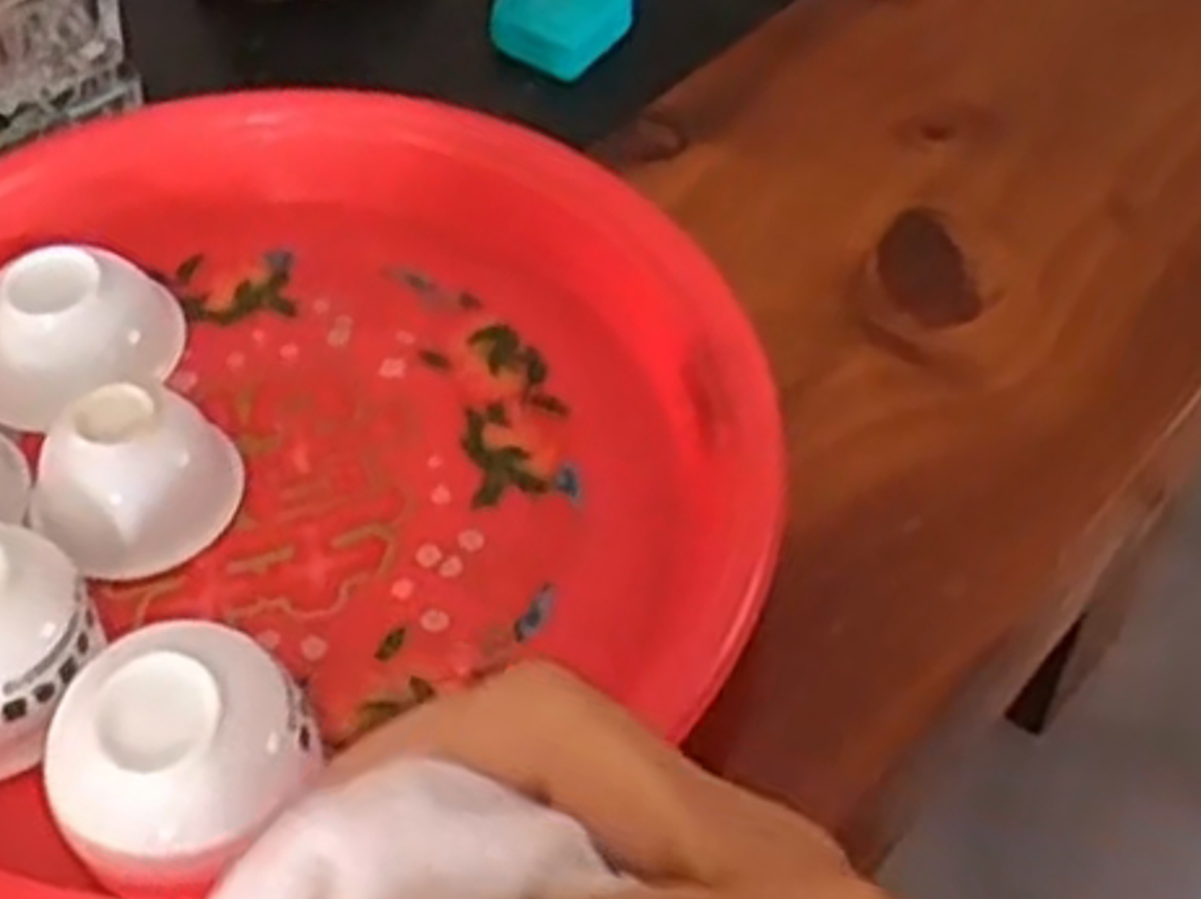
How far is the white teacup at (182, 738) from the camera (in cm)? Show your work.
Edge pixels: (70, 848), (268, 652)
True size ≈ 5.8 cm
Apparent size = √((268 - 70)² + (848 - 652)²) = 279 px
Focal length ≈ 1640 px
Distance = focal length × true size / apparent size = 1640 × 5.8 / 279 = 34.1 cm
